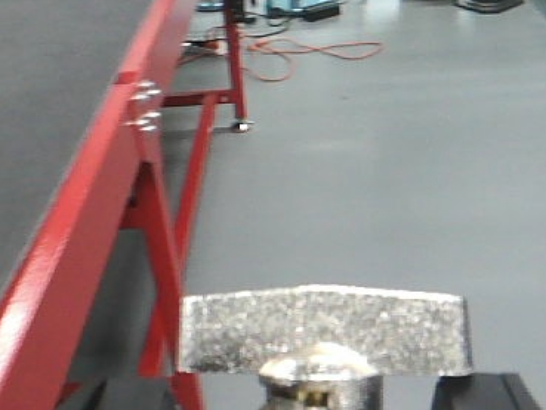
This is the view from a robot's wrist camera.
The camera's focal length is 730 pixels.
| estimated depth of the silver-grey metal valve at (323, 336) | 0.4 ft |
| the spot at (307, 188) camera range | 7.5 ft |
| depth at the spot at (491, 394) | 0.4 ft |
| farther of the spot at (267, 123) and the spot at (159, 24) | the spot at (267, 123) |
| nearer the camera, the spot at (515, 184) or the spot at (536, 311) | the spot at (536, 311) |
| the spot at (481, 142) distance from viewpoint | 7.9 ft |
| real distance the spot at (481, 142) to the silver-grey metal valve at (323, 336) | 7.8 ft |
